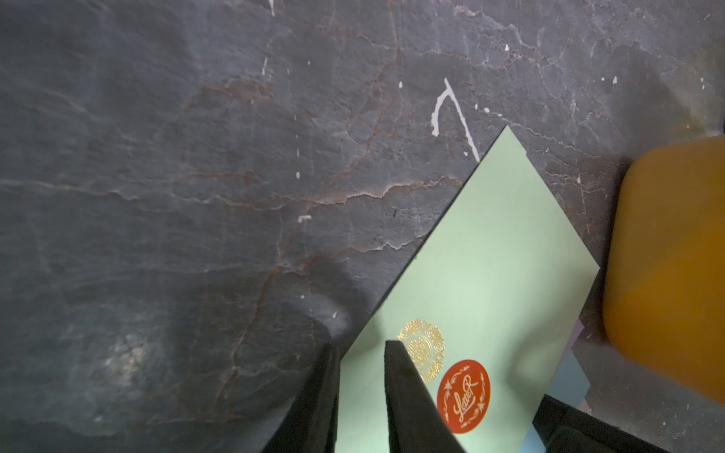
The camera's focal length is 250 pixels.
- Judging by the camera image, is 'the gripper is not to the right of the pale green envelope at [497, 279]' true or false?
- True.
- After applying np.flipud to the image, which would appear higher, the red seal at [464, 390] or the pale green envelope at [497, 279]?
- The red seal.
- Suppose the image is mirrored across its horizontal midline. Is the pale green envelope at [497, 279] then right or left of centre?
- Right.
